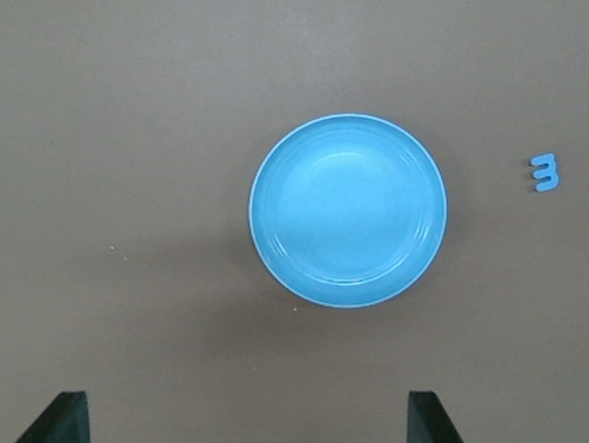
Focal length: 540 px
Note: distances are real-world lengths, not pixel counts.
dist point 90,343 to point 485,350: 16.9 in.
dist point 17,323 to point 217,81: 13.3 in.
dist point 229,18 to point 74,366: 16.0 in.
